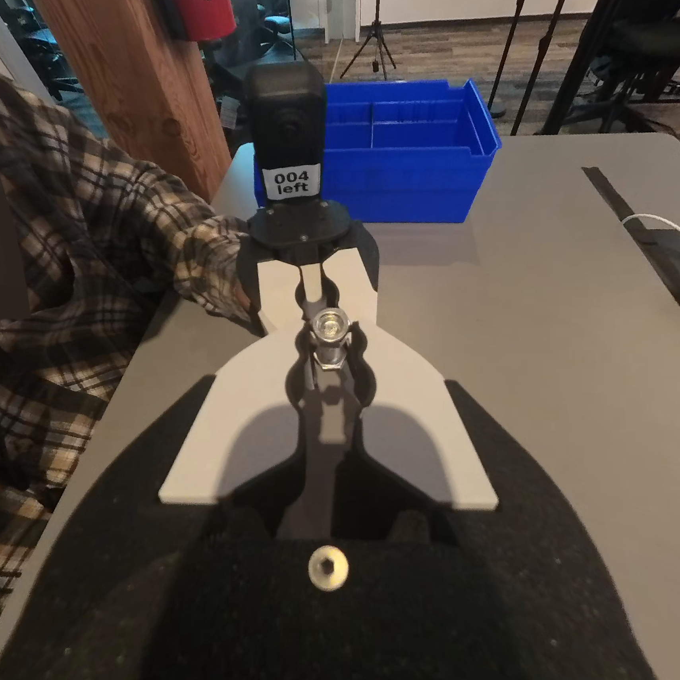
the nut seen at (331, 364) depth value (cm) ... 16
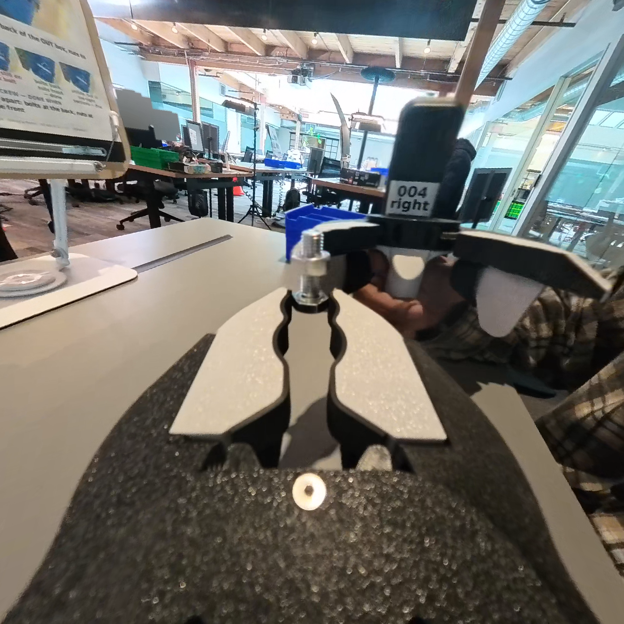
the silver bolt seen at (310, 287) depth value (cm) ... 13
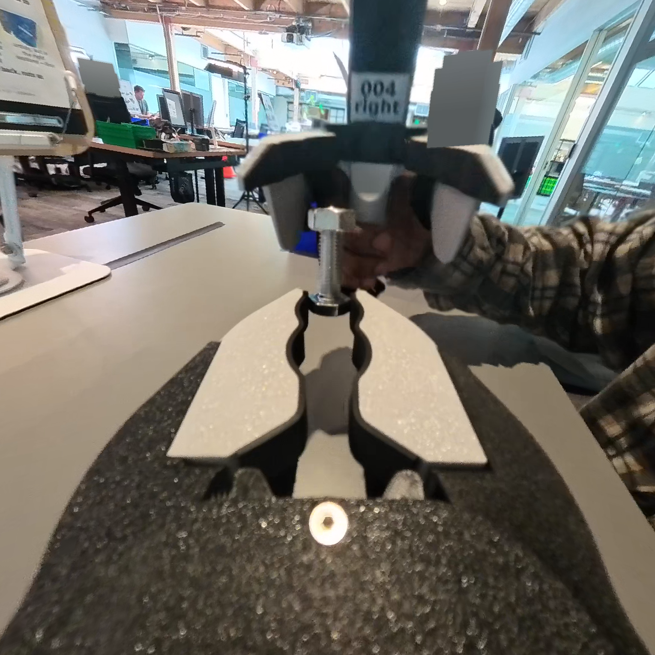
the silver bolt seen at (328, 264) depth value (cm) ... 12
